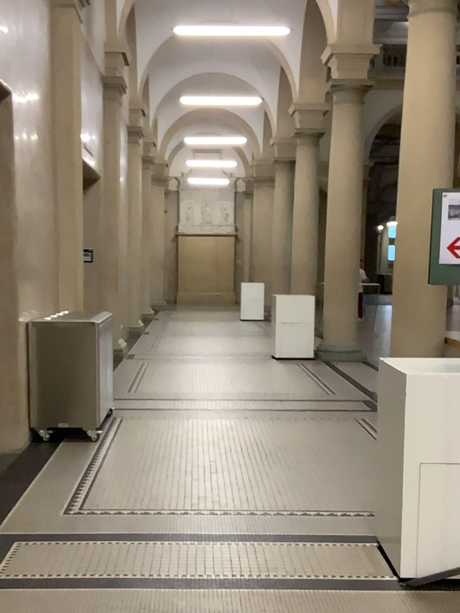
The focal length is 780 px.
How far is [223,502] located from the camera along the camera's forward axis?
473cm

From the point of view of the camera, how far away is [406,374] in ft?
12.0

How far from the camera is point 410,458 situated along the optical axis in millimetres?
3575

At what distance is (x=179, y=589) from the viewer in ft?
11.4

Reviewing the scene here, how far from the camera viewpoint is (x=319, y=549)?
4.00m

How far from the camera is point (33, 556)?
380cm

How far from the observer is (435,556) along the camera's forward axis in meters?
3.61

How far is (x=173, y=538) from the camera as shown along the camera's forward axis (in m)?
4.11
